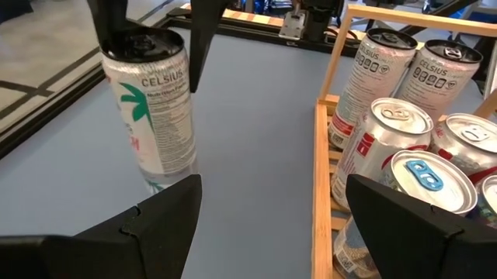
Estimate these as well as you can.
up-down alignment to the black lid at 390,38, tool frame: Up by 6.9 cm.
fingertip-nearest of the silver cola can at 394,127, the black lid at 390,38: The silver cola can.
